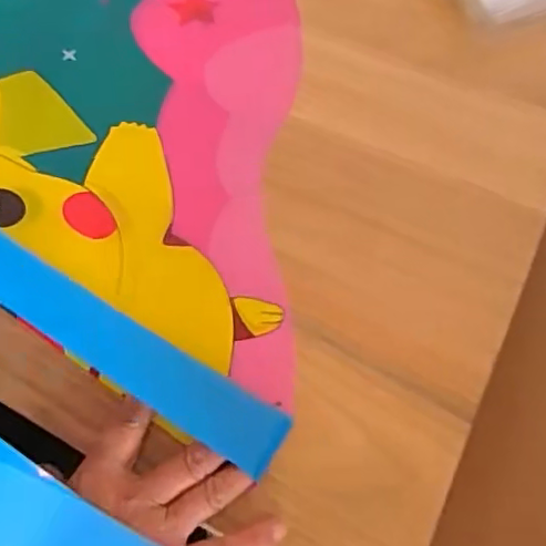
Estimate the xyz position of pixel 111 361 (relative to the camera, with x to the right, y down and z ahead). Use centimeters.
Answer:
(-9.1, 4.9, 36.4)

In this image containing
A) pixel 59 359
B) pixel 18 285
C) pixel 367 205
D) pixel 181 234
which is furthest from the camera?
pixel 367 205

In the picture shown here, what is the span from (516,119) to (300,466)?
30.6 cm

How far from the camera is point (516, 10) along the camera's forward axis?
555mm

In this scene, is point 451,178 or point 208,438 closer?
point 208,438

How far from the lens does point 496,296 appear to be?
0.461 metres

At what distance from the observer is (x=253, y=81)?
1.687 feet

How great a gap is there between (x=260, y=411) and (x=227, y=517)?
2.39 inches

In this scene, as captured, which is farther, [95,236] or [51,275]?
[95,236]

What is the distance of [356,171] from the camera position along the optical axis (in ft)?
1.639

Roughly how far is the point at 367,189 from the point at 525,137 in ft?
0.405

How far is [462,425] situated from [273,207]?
181mm

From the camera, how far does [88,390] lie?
0.396m

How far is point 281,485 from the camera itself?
39.0 cm

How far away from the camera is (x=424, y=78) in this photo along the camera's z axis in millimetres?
534

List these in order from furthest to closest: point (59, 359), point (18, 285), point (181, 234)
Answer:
point (181, 234), point (59, 359), point (18, 285)

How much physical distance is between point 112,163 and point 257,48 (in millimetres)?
157

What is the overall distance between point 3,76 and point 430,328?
1.198ft

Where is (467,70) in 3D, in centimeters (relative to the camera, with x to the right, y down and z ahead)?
(14.7, -15.9, 53.8)

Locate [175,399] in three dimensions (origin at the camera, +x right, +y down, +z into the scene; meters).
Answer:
(-0.056, 0.070, 0.373)

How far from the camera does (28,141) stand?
0.468m

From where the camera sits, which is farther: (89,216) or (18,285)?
(89,216)

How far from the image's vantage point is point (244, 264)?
0.450 m
